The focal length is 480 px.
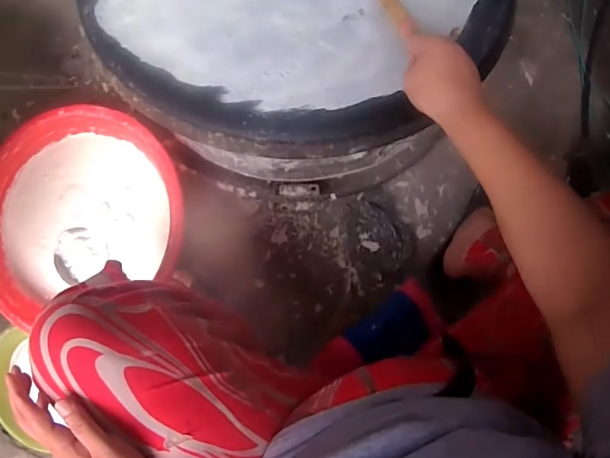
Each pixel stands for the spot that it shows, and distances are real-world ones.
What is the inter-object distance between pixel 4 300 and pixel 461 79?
0.691 meters

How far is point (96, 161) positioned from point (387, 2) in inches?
20.28

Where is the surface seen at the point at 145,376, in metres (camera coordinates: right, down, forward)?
(-0.125, 0.124, 0.362)

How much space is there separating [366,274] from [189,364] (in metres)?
0.437

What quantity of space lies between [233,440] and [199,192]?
1.483ft

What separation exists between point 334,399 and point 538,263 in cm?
20.8

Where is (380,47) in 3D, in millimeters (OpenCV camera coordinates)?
(88, -199, 504)

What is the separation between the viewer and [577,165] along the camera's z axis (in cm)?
82.0

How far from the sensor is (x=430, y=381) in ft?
1.320

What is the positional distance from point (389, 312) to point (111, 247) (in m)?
0.429

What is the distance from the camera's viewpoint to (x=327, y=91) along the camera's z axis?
489 millimetres

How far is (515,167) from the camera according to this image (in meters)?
0.358

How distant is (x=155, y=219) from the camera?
2.330ft

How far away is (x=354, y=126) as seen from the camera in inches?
19.72

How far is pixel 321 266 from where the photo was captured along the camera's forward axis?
77.9cm

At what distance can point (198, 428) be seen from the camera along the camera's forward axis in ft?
1.247

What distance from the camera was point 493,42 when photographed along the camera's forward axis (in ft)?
1.716

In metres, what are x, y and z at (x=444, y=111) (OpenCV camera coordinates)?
(0.123, -0.098, 0.396)
